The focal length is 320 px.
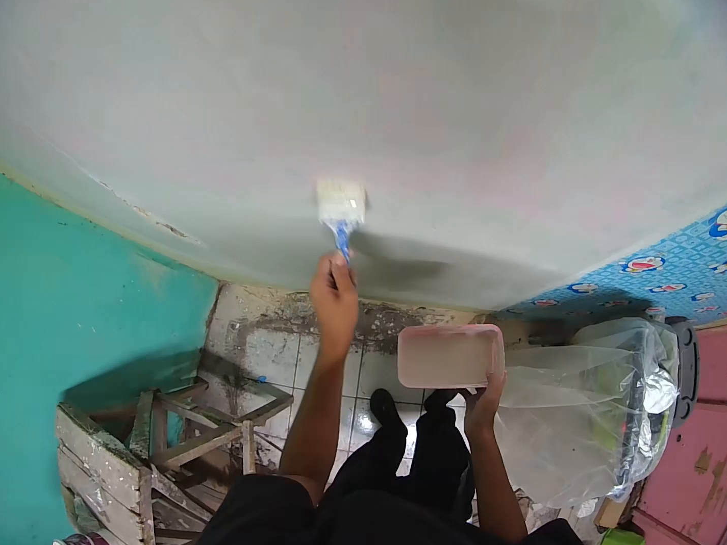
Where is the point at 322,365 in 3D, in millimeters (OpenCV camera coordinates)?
(-56, 129, 422)

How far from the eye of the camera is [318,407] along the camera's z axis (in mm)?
419

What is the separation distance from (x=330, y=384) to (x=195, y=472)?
1723 millimetres

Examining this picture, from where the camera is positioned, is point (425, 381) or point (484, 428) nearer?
point (484, 428)

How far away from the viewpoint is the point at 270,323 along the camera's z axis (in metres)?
1.500

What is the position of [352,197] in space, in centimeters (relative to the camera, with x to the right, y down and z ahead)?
(-1.4, -10.2, 41.6)

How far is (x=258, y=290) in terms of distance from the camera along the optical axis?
5.030 feet

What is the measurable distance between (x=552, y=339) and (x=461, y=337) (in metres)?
0.944

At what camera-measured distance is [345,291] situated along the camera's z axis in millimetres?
424

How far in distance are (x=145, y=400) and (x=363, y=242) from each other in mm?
988

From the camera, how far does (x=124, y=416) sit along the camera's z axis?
85.1 centimetres

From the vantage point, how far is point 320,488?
1.345 ft

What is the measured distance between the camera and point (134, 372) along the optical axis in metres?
0.958

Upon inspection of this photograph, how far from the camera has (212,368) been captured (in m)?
1.475

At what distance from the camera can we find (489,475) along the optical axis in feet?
1.327

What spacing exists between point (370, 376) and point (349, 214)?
112.5 cm

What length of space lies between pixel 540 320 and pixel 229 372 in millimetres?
1532

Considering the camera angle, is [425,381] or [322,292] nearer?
[322,292]

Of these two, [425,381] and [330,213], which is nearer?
[330,213]

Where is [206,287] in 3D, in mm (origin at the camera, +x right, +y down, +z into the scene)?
(-782, 74, 1427)

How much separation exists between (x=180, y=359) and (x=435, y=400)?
1225 mm
